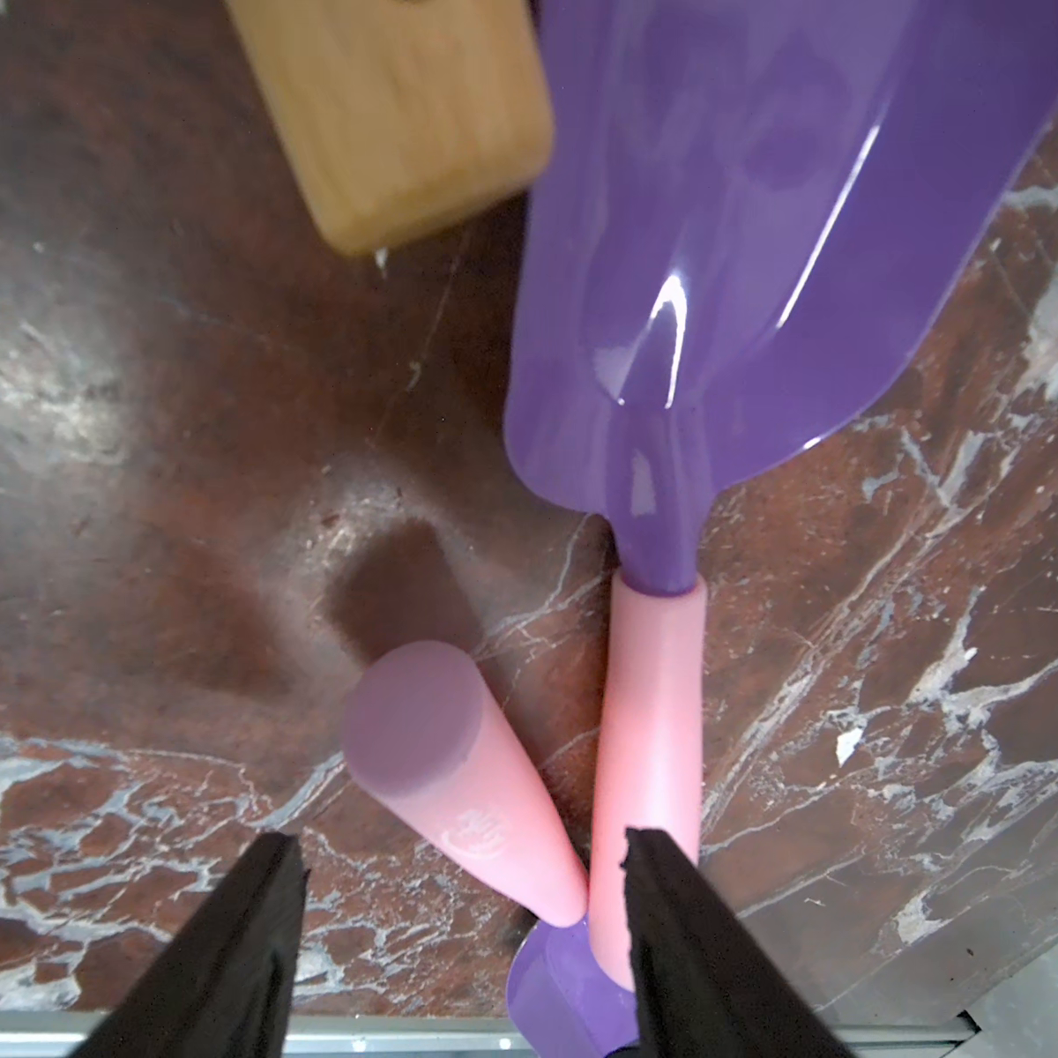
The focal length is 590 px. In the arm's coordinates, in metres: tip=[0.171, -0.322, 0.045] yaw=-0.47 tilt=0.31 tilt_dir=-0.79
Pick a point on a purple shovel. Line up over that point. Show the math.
Purple shovel: pixel (790, 152)
Where the gripper would land: (452, 833)
Gap right in the image ≈ 0.048 m
Gap up in the image ≈ 0.091 m
Image right, in the arm's axes = (cos(yaw), sin(yaw)) = (cos(-0.47), sin(-0.47)) = (0.892, -0.453)
Image up, in the arm's axes = (-sin(yaw), cos(yaw)) = (0.453, 0.892)
Move = gap right × image right + gap up × image up = 0.048 × (0.892, -0.453) + 0.091 × (0.453, 0.892) = (0.084, 0.059) m
Target = tip + move = (0.171, -0.322) + (0.084, 0.059) = (0.255, -0.263) m
Length of the move = √(0.084² + 0.059²) = 0.103 m
Already lined up (within 0.02 m)? 0.103 ≥ 0.02, so no
